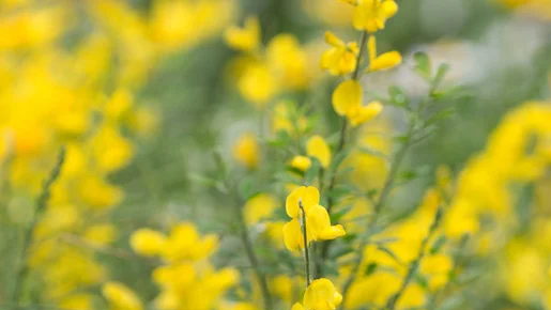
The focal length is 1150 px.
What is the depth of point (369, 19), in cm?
43.9
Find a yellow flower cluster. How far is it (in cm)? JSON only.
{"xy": [194, 279], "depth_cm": 56.1}
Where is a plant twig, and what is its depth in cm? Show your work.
Position in the image: (339, 151)
Opposite edges: (318, 275), (365, 31)
Size in the image = √((365 - 318)² + (275 - 31)²) = 248 px
Real size ≈ 10.4 cm
Distance from the camera = focal length × real size / size in the image = 1150 × 10.4 / 248 = 48.2 cm
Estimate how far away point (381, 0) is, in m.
0.446
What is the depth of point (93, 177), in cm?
68.6
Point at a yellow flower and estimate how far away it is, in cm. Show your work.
Position in the image: (353, 103)
Opposite edges: (335, 89), (372, 118)
Size in the image = √((372 - 335)² + (118 - 89)²) = 47 px
Real size ≈ 1.9 cm
Distance from the camera = focal length × real size / size in the image = 1150 × 1.9 / 47 = 46.5 cm
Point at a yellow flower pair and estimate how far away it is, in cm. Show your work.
Position in the image: (311, 217)
Opposite edges: (299, 187), (314, 241)
Size in the image = √((314 - 299)² + (241 - 187)²) = 56 px
Real size ≈ 2.0 cm
Distance from the camera = focal length × real size / size in the image = 1150 × 2.0 / 56 = 41.1 cm
